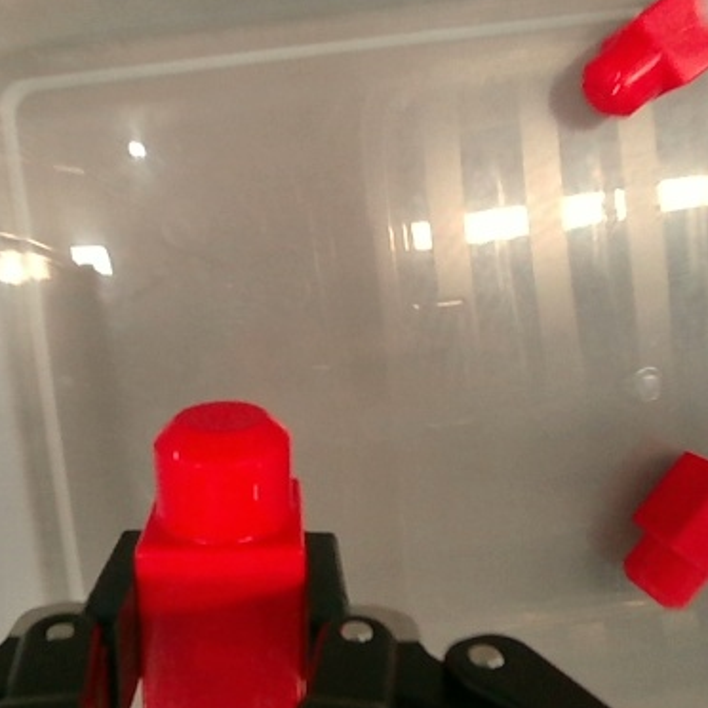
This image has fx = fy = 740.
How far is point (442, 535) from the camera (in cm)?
30.9
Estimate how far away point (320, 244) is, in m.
0.301
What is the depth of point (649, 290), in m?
0.305
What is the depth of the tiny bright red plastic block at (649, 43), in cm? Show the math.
Physical size ≈ 3.0 cm
Edge pixels: (632, 21), (681, 85)
Apparent size = √((681 − 632)² + (85 − 21)²) = 81 px
Distance = focal length × physical size / apparent size = 740 × 3.0 / 81 = 27.4 cm
